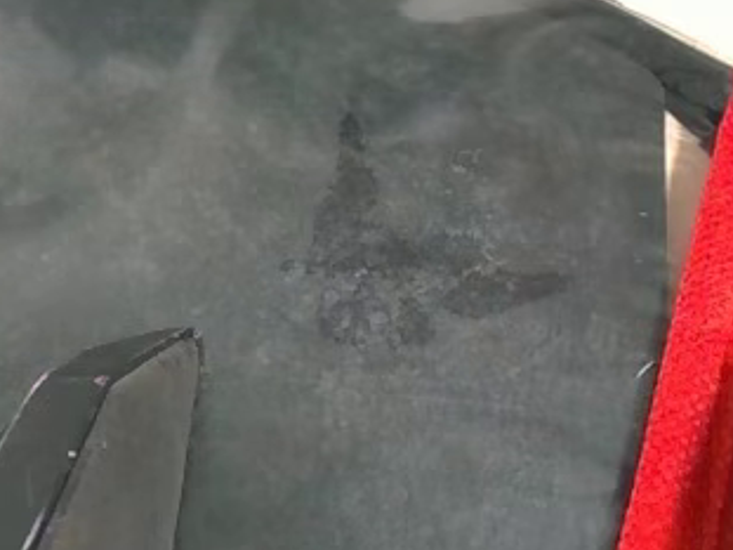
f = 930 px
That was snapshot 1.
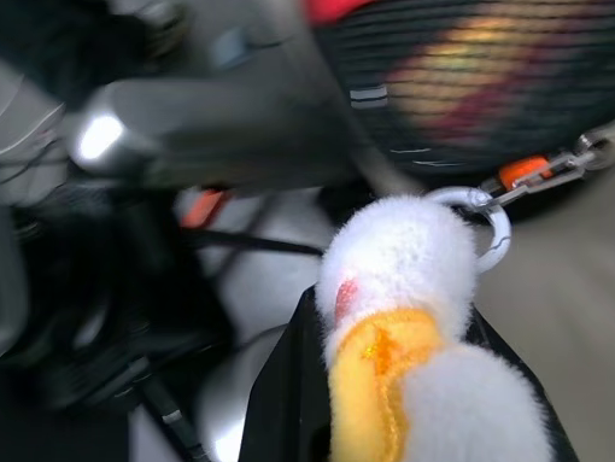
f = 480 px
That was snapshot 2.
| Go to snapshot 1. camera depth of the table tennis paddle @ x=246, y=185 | 137 mm. |
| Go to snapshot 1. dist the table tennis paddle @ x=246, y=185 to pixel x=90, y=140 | 26 mm. |
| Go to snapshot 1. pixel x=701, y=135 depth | 135 mm. |
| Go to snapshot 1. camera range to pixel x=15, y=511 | 67 mm. |
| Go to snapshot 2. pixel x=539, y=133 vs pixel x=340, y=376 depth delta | 79 mm. |
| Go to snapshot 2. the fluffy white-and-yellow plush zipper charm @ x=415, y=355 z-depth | 61 mm. |
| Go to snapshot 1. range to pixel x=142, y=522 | 87 mm. |
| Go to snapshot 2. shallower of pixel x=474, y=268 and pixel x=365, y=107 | Pixel x=474, y=268. |
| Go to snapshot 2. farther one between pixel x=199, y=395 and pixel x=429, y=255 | Pixel x=199, y=395. |
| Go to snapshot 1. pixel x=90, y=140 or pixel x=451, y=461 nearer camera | Pixel x=451, y=461. |
